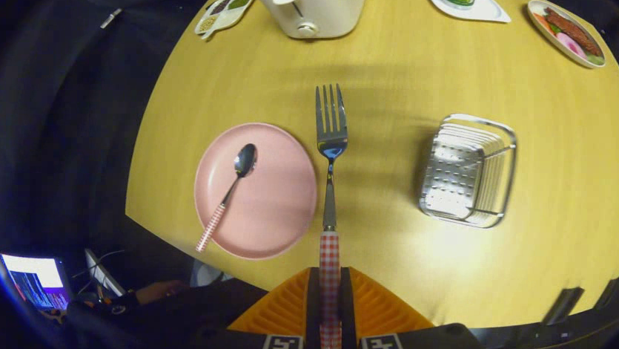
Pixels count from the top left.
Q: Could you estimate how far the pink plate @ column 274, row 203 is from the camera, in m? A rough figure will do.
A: About 0.33 m from the camera.
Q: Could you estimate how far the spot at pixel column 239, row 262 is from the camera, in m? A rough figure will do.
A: About 0.35 m from the camera.
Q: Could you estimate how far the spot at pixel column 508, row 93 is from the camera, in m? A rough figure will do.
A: About 0.23 m from the camera.
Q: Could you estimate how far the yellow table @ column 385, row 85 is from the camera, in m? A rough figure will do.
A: About 0.30 m from the camera.
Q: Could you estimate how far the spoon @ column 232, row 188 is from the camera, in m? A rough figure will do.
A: About 0.36 m from the camera.
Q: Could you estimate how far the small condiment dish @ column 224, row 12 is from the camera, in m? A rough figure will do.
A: About 0.45 m from the camera.
